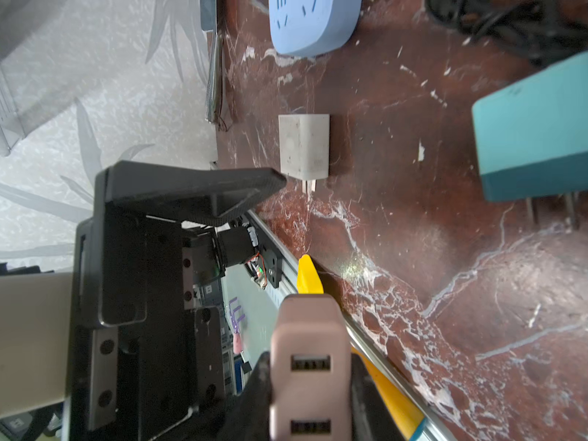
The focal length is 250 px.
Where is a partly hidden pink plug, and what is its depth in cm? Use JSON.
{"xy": [308, 324], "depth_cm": 7.8}
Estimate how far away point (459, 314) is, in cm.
16.6
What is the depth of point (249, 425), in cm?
6.2
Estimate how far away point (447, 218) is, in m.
0.161
